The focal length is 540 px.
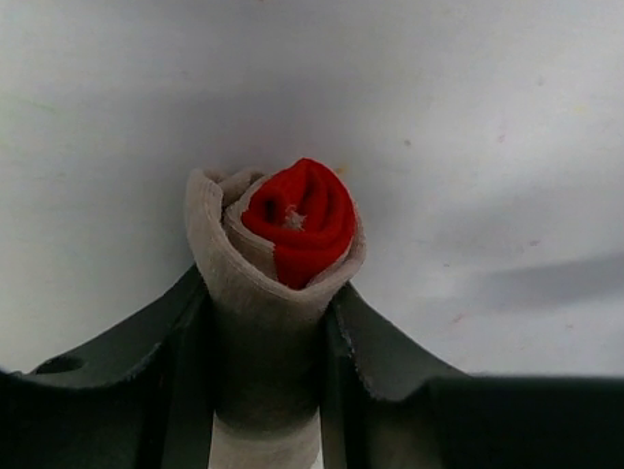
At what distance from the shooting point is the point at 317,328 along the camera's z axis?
0.116 meters

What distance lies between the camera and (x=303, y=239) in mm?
116

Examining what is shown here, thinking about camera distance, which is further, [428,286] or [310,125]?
[428,286]

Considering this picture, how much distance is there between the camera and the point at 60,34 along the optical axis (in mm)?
108

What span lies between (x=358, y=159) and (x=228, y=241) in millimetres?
59

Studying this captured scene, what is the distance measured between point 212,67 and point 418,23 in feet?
0.187

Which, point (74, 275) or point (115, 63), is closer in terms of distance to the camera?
point (115, 63)

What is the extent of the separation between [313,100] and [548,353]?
188 mm

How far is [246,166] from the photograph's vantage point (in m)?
0.142

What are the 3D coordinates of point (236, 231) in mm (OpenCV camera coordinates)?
(-16, -1, 114)

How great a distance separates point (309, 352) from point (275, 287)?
0.020 metres

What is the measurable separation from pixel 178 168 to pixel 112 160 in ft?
0.053

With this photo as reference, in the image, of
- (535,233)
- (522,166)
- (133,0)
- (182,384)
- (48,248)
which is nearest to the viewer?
(182,384)

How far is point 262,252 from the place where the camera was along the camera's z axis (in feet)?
0.373

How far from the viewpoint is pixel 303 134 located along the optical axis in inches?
5.67

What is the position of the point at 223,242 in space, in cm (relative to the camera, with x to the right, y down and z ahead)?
(-1.8, 0.2, 10.9)

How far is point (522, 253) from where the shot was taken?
21.1 centimetres

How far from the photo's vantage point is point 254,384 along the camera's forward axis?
0.121m

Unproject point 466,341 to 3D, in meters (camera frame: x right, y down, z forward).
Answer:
(0.064, 0.044, 0.226)

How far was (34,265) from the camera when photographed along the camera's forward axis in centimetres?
13.2

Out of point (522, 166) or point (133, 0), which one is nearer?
point (133, 0)

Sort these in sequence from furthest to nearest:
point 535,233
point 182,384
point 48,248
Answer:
point 535,233 → point 48,248 → point 182,384

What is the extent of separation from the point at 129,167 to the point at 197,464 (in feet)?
0.228
